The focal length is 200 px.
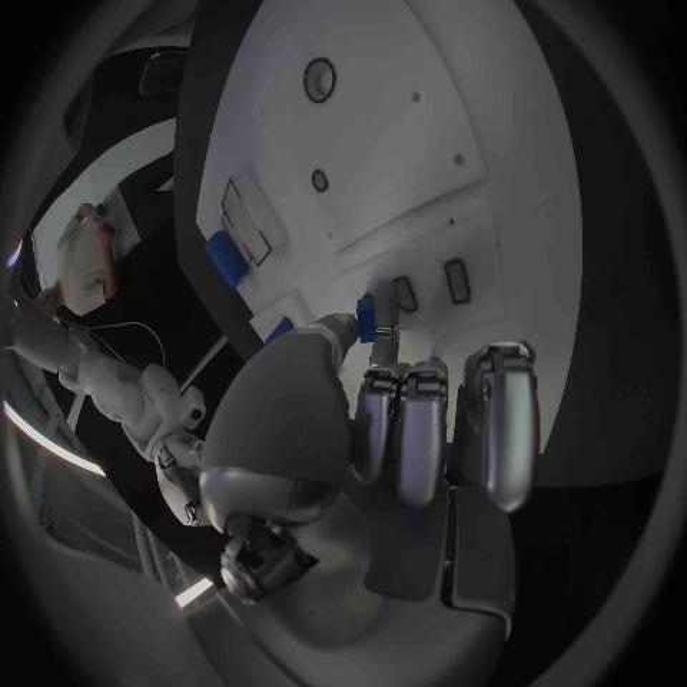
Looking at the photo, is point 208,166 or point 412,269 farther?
point 208,166

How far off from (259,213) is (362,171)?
102mm

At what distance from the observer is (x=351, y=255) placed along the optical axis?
142mm

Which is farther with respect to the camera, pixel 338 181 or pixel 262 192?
pixel 262 192

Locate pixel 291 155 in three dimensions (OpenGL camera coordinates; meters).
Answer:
(-0.038, 0.104, -0.107)

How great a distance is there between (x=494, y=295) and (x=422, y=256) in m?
0.05

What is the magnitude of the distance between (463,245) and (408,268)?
0.118 ft

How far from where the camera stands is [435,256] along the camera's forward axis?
0.331 ft

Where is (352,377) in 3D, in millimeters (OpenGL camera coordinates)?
(8, -32, -239)

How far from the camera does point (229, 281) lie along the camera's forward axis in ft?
0.71

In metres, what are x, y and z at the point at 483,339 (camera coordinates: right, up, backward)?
(0.096, 0.003, -0.118)

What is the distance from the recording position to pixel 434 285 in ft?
0.37

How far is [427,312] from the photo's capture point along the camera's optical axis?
0.13 meters

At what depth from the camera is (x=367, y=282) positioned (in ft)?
0.46

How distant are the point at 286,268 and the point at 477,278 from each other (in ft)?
0.56

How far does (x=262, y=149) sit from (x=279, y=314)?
147 mm

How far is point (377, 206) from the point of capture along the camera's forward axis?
0.10m

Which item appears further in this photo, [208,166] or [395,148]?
[208,166]

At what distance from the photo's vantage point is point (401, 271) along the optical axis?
11.9 centimetres

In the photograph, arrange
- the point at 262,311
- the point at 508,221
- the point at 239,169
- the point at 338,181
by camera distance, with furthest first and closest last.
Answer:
the point at 262,311
the point at 239,169
the point at 338,181
the point at 508,221

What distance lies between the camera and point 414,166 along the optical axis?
78 millimetres

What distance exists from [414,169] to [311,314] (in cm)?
15.9

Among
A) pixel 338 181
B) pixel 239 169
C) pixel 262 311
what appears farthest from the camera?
pixel 262 311
